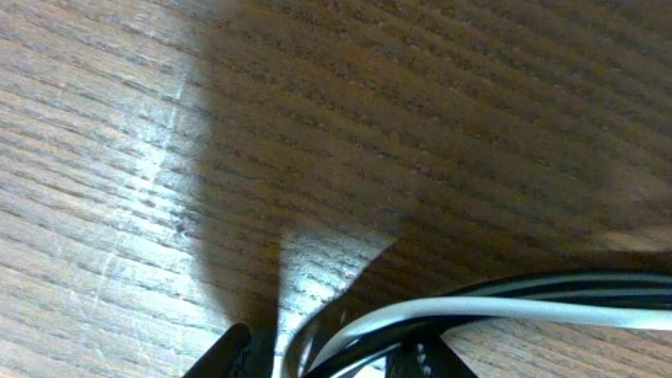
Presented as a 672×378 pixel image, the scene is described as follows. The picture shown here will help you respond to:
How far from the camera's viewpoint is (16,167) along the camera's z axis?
0.086 metres

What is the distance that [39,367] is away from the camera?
104 millimetres

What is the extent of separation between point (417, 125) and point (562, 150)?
0.025 m

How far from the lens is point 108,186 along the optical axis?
8.7cm

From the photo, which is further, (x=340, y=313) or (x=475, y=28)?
(x=340, y=313)

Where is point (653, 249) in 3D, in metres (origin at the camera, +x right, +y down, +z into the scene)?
(0.059, 0.011, 0.088)

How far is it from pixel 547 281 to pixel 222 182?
0.206 ft

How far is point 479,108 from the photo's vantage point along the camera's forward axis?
7.9 cm

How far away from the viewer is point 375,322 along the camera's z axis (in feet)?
0.299

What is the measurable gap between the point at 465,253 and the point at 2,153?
0.088 m

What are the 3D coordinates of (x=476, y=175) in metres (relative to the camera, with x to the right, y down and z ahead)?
(0.025, -0.002, 0.084)

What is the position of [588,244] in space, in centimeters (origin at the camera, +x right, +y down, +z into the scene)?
(4.7, 1.0, 8.8)

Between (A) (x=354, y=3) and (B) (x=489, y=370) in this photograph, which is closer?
(A) (x=354, y=3)

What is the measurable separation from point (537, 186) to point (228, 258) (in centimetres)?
5.9

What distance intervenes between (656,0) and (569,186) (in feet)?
0.104

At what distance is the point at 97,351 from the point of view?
0.333 feet

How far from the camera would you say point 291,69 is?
78 mm

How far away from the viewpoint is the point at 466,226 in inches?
3.43

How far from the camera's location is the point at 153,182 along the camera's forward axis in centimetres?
8.6

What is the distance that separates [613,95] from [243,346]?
78 mm

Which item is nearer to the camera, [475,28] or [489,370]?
[475,28]
